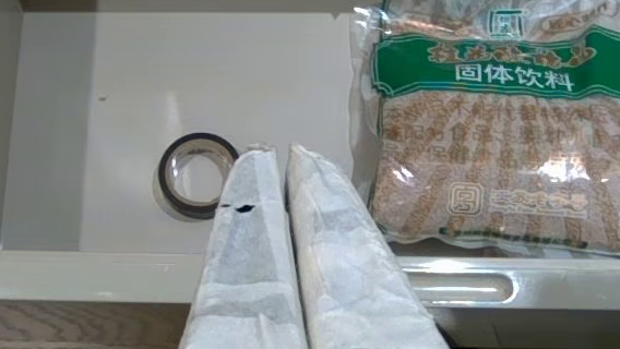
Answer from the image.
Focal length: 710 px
Tell me the distance from the viewpoint to point (x=235, y=51). Answer in a sentence. -> The distance between the lens and point (x=235, y=51) is 23.6 in.
Give the depth of point (x=491, y=94) relative to the camera. Answer in a sentence. -> Point (x=491, y=94) lies at roughly 21.4 in from the camera.
How far apart, point to point, are point (x=539, y=143) and point (x=446, y=60)? Answer in a sentence. -> The Euclidean distance from point (x=539, y=143) to point (x=446, y=60) measures 4.0 in.
Give the depth of point (x=63, y=181) relative to the camera. Answer in a sentence. -> As far as I can tell, point (x=63, y=181) is 21.6 in from the camera.
So how far away from us is point (x=539, y=143) in this picture? Answer in a sentence. -> The camera sees point (x=539, y=143) at a depth of 20.3 in.
Tell me the distance between the camera and point (x=446, y=60). Answer in a sentence. -> The estimated depth of point (x=446, y=60) from the camera is 22.6 in.
Are the camera and point (x=550, y=148) separated by more than 9.6 in? Yes or no? -> Yes
